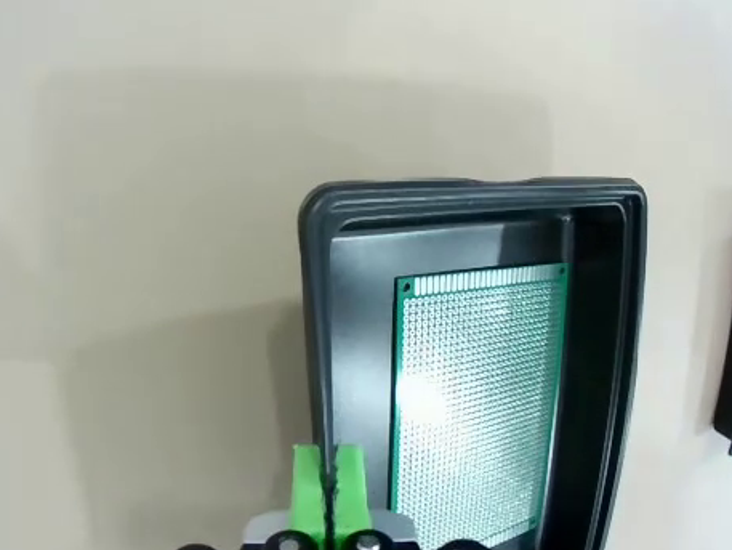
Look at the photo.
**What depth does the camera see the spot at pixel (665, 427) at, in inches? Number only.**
14.2

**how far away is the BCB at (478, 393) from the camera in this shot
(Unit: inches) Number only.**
7.3

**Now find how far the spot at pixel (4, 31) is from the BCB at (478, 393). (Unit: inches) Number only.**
7.7

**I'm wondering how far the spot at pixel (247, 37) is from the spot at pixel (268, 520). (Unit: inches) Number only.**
6.1

